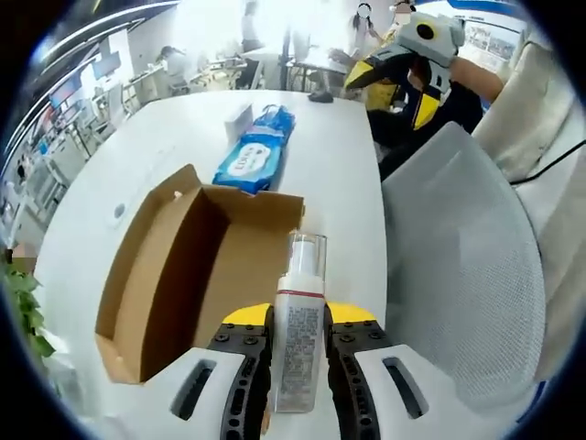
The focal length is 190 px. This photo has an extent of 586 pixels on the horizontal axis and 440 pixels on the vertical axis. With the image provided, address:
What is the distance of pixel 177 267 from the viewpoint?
0.208m

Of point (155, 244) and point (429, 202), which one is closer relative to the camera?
point (155, 244)

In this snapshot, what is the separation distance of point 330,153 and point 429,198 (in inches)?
10.14

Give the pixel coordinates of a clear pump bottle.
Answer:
[298,340]

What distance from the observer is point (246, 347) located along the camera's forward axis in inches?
2.47

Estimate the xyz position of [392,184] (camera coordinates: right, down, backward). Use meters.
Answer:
(0.202, -0.072, -0.383)

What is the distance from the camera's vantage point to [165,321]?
173 millimetres

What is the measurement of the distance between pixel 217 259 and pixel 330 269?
0.181 metres

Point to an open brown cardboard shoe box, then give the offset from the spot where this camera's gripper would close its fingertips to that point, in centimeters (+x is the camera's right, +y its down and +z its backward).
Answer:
(183,275), offset (-15.6, 2.8, -9.7)

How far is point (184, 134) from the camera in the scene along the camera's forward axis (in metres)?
0.492

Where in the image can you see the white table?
(339, 165)

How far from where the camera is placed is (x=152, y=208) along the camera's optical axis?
0.985 feet

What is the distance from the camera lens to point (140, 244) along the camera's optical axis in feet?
0.875

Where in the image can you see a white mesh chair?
(458, 275)

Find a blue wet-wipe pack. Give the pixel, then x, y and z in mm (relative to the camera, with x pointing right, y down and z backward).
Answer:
[255, 151], at (-96, -141, -388)

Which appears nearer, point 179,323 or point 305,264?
point 305,264

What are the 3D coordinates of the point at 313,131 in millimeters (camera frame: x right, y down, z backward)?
(39, -244, -507)

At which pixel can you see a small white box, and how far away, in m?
(238,117), 0.426 m

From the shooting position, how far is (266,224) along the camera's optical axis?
0.311 meters

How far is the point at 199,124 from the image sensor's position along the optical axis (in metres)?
0.525

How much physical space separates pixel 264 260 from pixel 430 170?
34.1 cm

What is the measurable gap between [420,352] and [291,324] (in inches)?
8.75

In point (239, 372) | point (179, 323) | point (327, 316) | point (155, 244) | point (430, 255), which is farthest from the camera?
point (430, 255)
